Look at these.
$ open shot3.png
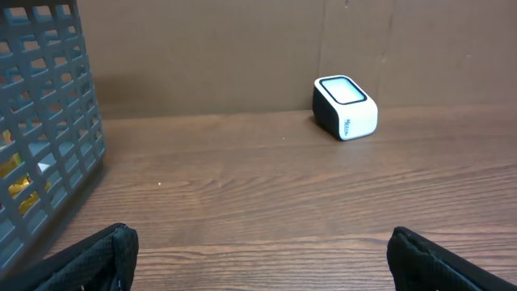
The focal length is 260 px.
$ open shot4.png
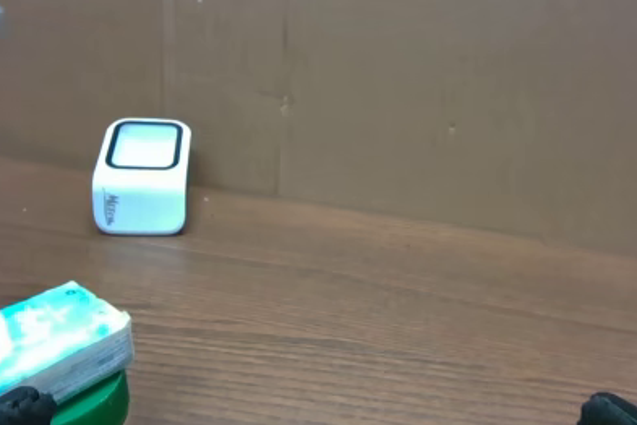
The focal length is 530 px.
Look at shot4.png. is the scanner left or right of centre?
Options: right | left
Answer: left
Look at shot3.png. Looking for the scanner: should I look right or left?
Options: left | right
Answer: right
